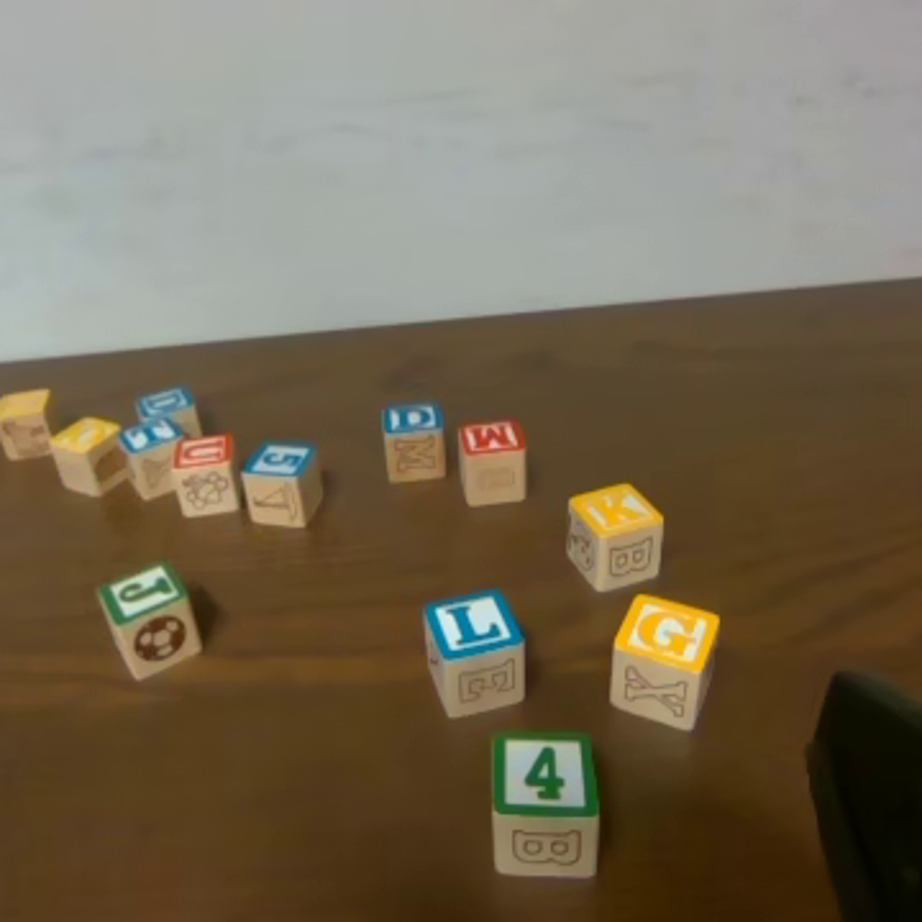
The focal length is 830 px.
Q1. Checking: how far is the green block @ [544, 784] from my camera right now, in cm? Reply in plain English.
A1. In camera coordinates, the green block @ [544, 784] has a depth of 24.4 centimeters.

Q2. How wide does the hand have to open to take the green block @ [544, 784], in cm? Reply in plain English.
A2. The green block @ [544, 784] has a width of 3.0 centimeters.

